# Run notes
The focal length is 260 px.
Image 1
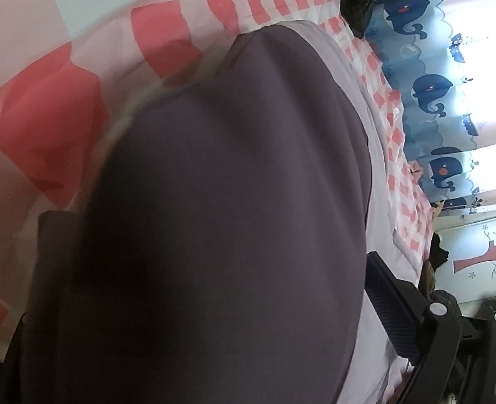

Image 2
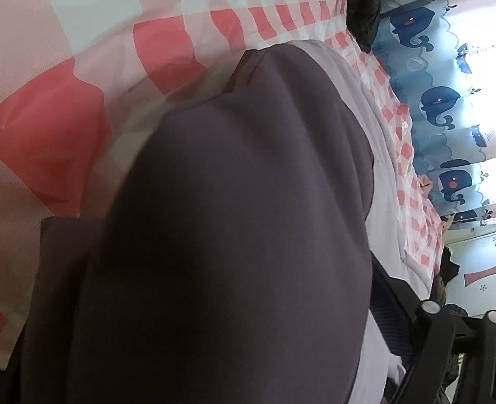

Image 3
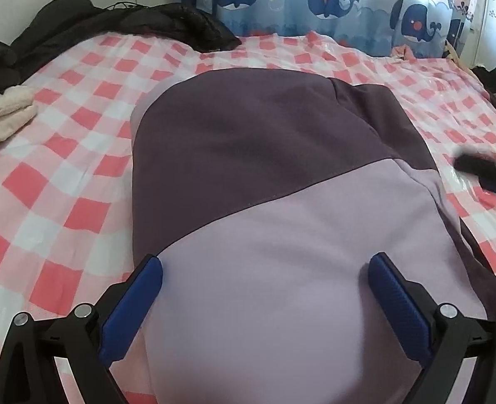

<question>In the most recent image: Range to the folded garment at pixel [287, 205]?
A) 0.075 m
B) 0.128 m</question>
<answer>B</answer>
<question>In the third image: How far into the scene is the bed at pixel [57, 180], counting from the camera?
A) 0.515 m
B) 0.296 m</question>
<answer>B</answer>
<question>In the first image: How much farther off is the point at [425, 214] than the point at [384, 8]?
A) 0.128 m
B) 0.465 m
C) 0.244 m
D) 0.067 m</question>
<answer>B</answer>
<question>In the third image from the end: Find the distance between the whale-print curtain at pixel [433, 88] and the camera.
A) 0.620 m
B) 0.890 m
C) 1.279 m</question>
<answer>B</answer>
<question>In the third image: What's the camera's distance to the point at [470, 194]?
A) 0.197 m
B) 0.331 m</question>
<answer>B</answer>
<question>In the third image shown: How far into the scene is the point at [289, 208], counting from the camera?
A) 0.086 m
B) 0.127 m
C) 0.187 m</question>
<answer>B</answer>
